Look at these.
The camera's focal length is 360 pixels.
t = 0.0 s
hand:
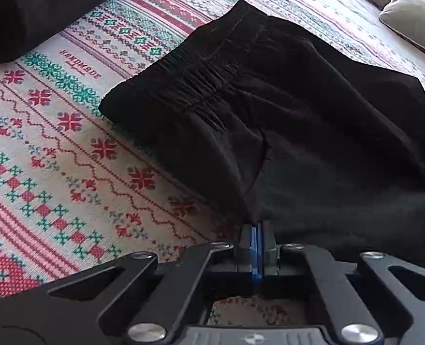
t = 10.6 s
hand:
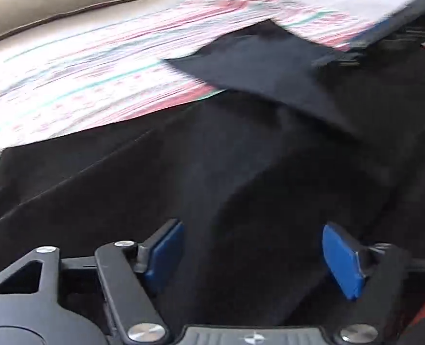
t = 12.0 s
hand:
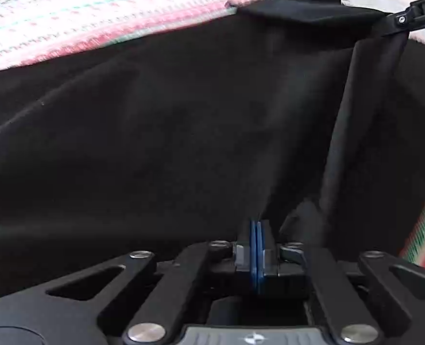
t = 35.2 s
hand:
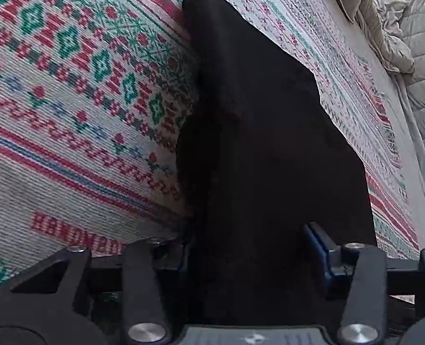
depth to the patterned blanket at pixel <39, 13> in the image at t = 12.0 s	35.8 centimetres
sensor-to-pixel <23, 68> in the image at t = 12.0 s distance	25.0 centimetres
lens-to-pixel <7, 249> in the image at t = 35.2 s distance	9.3 centimetres
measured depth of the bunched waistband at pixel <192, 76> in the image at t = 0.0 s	26.4 centimetres
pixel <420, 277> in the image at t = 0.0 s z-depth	7.7 centimetres
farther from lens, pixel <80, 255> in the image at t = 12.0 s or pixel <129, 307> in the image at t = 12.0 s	pixel <80, 255> in the image at t = 12.0 s
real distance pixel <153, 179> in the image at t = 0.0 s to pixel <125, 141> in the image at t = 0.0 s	3.2 centimetres
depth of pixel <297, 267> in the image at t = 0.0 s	10.0 centimetres
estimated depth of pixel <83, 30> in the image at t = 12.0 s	32.2 centimetres
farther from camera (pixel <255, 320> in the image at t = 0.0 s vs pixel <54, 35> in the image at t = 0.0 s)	pixel <54, 35> in the image at t = 0.0 s
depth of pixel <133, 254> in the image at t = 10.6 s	10.8 centimetres
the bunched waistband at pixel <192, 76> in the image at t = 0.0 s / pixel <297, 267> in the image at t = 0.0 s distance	19.6 centimetres
